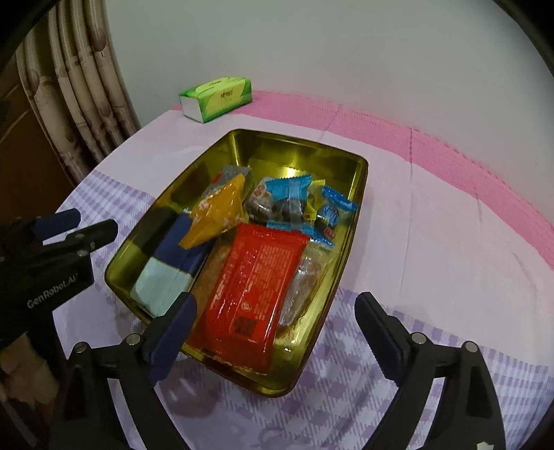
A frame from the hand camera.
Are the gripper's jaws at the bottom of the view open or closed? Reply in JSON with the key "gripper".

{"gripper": "open"}

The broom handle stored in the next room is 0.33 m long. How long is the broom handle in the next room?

The broom handle is 0.33 m long.

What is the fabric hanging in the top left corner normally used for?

Covering a window or doorway

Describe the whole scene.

A shiny gold-coloured tray holding a mix of wrapped packets sits on a table with a pink, white and checked covering. A small green box stands behind the tray, and a curtain hangs at the left. Black gripper parts reach in from the left and the bottom of the view.

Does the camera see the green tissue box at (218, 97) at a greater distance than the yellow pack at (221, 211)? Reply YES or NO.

YES

